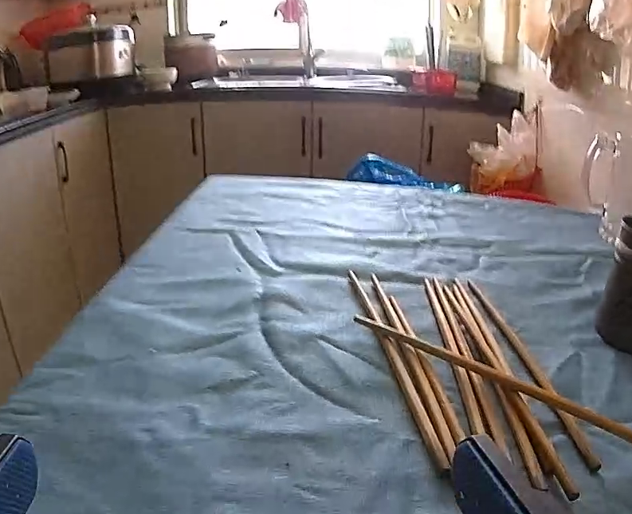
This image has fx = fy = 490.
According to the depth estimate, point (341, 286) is 0.435 m from the camera.
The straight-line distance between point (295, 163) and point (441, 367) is 1.351 m.
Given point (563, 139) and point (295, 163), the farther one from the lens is point (295, 163).
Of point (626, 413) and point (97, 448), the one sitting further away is point (626, 413).
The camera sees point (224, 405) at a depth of 0.281 m.
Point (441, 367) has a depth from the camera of 0.332 m.
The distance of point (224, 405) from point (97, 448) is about 0.081 m.
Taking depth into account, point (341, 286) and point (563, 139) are 1.072 m apart.
